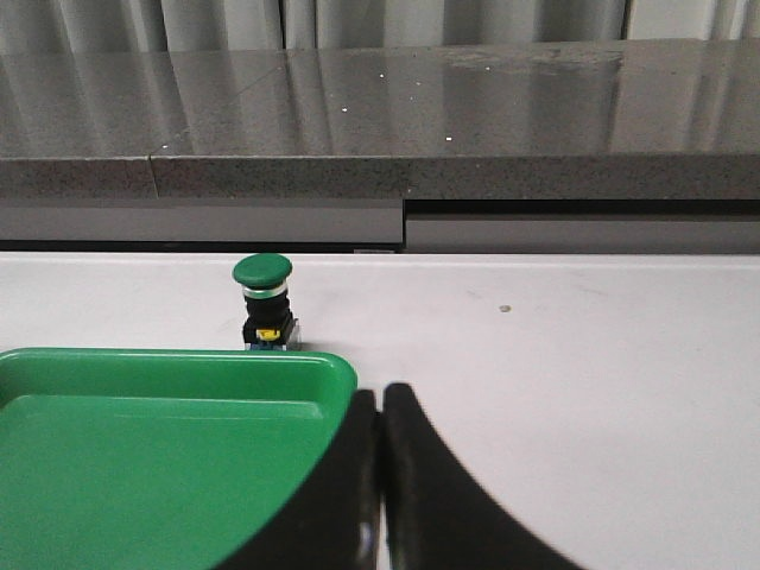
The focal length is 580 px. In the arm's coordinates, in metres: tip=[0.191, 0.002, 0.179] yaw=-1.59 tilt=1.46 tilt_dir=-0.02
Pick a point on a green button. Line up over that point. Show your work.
Green button: pixel (263, 270)
Where the gripper would land: below the picture
Offset right in the picture ≈ -0.080 m
Offset up in the picture ≈ 0.247 m
Picture right, in the arm's axes = (cos(yaw), sin(yaw)) = (cos(-1.59), sin(-1.59)) = (-0.019, -1.000)
Picture up, in the arm's axes = (-sin(yaw), cos(yaw)) = (1.000, -0.019)
Move = offset right * picture right + offset up * picture up = -0.080 * (-0.019, -1.000) + 0.247 * (1.000, -0.019) = (0.249, 0.075) m
Goal = tip + move = (0.191, 0.002) + (0.249, 0.075) = (0.440, 0.077) m
Distance to move = sqrt(0.249^2 + 0.075^2) = 0.260 m
Already lined up (within 0.02 m)? 0.260 >= 0.02, so no
